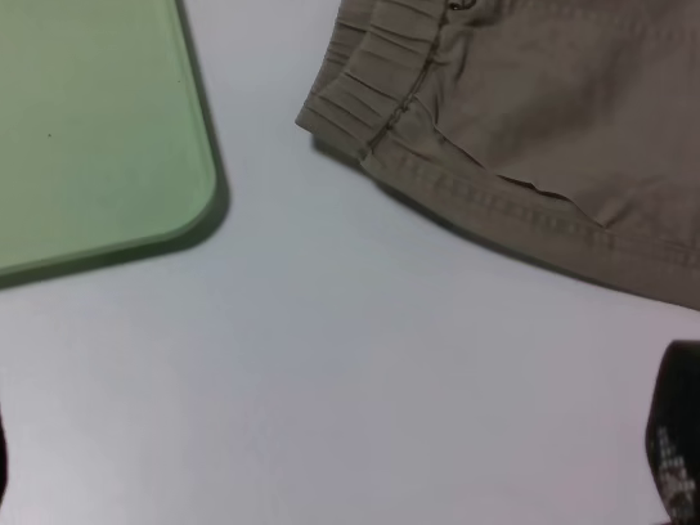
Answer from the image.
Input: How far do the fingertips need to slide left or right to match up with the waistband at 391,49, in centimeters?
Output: right by 5.2 cm
